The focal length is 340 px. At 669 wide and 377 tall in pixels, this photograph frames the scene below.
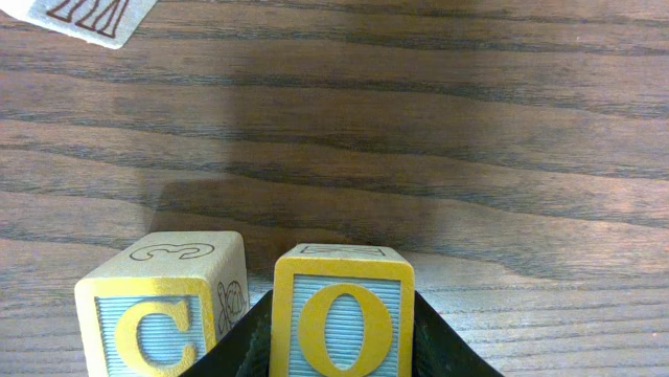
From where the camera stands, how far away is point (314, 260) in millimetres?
73

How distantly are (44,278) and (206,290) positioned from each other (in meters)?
0.068

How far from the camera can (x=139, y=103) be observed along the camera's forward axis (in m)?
0.093

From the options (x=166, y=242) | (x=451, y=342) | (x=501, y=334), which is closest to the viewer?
(x=451, y=342)

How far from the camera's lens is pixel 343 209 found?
3.98 inches

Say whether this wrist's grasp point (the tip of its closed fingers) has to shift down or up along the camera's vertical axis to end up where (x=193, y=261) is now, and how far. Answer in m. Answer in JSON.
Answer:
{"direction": "up", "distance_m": 0.017}

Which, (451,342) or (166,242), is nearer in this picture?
(451,342)

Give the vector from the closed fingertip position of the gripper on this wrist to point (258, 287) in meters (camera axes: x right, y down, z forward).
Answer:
(-0.023, -0.003, 0.010)

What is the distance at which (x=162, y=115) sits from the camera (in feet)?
0.309

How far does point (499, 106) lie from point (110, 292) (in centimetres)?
10.8

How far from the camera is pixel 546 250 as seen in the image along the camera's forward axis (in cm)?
10.6

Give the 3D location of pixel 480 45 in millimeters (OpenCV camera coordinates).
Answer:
(39, -39, 93)

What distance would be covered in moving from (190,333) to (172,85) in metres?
0.064

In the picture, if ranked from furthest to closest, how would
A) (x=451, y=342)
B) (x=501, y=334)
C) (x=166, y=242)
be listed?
(x=501, y=334) → (x=166, y=242) → (x=451, y=342)

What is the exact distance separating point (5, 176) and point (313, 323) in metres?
0.098

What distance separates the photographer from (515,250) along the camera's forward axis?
0.105 m

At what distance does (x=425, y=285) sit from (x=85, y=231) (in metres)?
0.105

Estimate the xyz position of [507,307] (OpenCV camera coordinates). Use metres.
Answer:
(0.055, 0.038, 0.109)

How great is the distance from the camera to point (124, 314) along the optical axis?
0.073m

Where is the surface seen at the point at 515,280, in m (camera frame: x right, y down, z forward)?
(0.057, 0.029, 0.107)

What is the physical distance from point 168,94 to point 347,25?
5.2cm

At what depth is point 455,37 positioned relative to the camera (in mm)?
92

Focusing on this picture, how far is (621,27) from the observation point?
0.305 ft

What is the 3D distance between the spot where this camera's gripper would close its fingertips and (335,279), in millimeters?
27

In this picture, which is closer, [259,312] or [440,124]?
[259,312]

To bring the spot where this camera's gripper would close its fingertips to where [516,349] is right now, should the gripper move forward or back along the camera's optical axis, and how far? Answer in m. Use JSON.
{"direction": "forward", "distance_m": 0.017}
